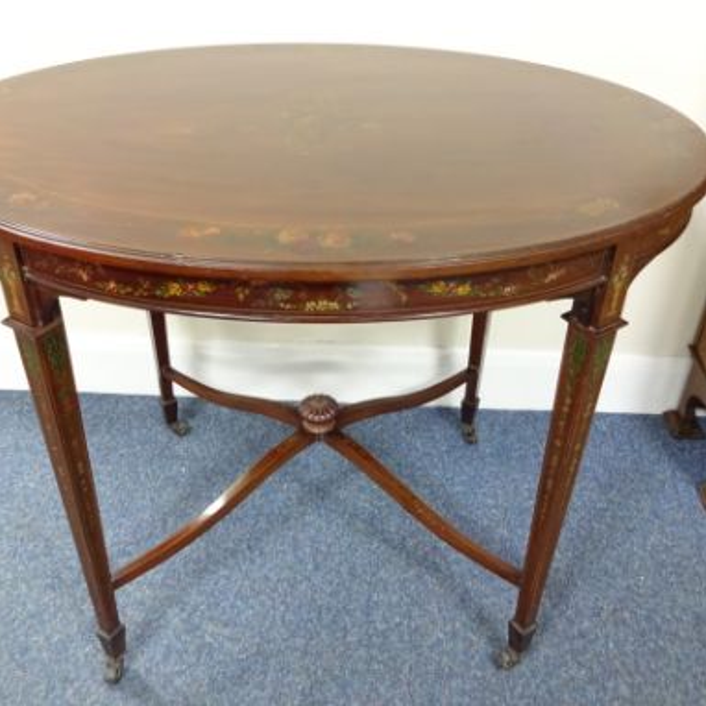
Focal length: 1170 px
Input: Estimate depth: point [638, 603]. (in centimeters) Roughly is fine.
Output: ~193 centimeters
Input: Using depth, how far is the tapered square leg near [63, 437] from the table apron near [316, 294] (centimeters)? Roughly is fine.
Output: ~45 centimeters
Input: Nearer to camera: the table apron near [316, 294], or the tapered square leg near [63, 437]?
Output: the table apron
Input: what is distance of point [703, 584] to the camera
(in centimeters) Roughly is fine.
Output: ~197 centimeters
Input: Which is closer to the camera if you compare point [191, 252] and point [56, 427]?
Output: point [191, 252]
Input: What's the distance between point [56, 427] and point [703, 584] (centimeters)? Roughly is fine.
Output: ~113 centimeters
